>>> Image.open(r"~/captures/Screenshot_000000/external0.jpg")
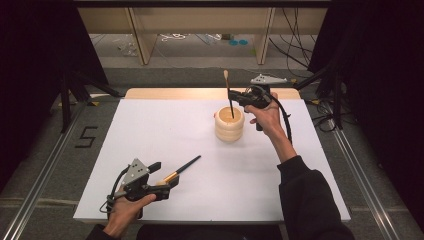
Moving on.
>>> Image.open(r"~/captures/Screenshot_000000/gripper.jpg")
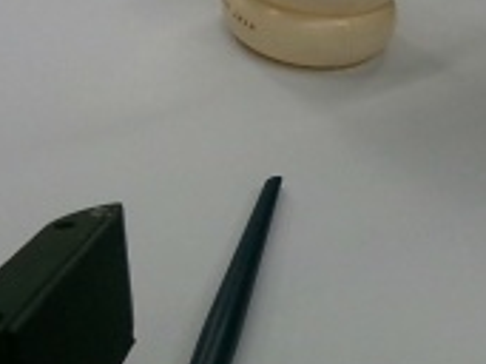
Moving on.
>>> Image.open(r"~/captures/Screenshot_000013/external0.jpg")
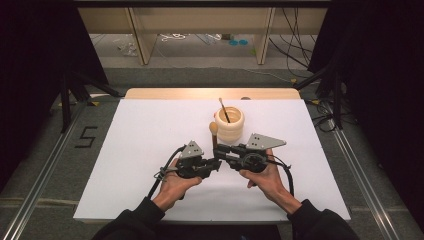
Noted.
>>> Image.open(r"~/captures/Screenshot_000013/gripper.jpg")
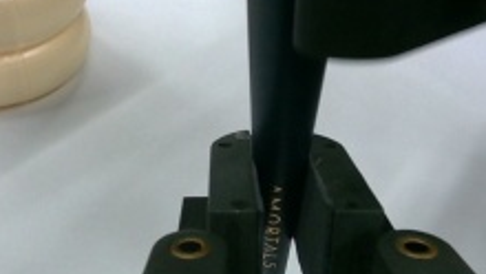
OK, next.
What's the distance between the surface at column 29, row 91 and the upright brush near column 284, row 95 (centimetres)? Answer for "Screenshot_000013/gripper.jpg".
20.3 centimeters
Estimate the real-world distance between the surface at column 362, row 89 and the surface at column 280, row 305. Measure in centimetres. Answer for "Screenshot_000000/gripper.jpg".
15.9 centimeters
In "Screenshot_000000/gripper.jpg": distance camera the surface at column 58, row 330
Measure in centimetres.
7.5 centimeters
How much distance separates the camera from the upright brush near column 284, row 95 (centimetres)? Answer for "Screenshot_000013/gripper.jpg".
6.5 centimeters
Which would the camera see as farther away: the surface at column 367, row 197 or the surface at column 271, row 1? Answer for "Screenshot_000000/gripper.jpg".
The surface at column 271, row 1
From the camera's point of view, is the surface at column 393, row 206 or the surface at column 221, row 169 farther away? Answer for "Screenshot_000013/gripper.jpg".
The surface at column 393, row 206
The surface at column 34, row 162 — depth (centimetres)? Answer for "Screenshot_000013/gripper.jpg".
22.1 centimeters
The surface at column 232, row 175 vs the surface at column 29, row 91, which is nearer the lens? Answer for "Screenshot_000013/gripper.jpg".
The surface at column 232, row 175
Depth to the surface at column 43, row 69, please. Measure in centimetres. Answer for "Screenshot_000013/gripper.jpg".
23.2 centimeters
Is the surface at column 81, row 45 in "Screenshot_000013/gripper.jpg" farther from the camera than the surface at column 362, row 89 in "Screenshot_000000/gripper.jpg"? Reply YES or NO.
NO
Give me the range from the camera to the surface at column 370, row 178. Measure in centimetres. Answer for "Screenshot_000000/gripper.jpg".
28.3 centimeters
